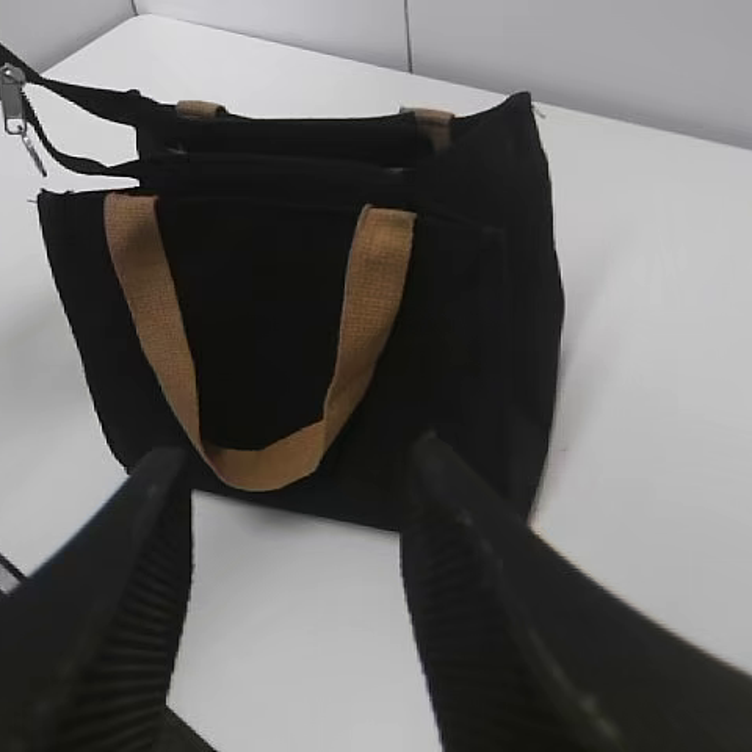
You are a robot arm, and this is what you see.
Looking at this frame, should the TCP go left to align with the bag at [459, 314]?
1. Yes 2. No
2. No
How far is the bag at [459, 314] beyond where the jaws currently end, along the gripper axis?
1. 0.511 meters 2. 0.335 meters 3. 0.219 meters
3. 0.219 meters
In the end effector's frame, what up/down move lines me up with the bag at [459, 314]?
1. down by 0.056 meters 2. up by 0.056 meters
1. down by 0.056 meters
